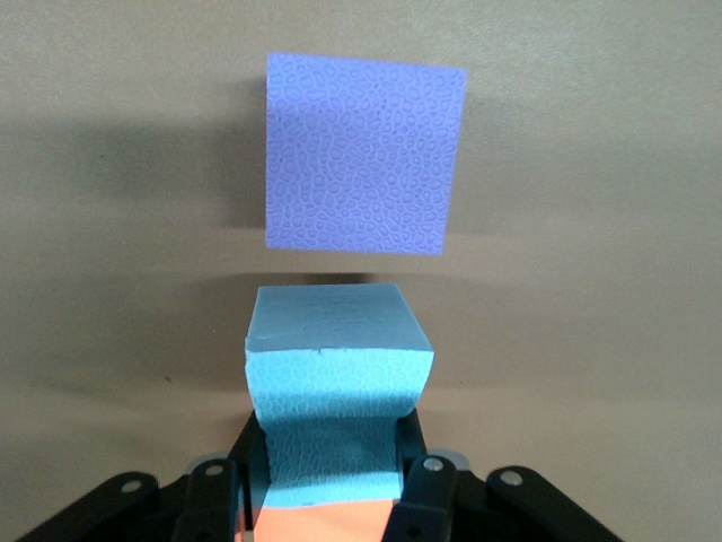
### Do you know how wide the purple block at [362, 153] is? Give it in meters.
0.057 meters

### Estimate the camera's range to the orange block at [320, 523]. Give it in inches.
7.8 inches

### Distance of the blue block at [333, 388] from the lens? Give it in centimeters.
13.8 centimeters

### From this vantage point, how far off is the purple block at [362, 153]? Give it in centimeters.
13.1 centimeters

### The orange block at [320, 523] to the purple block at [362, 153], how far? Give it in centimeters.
16.5 centimeters

